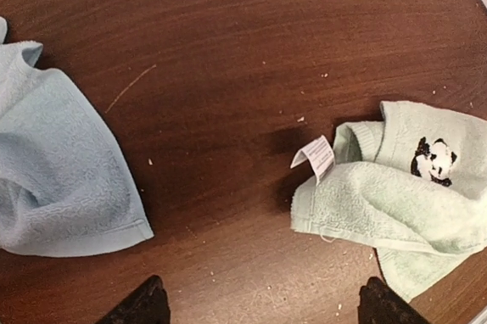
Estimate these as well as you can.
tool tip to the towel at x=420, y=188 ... 0.15m
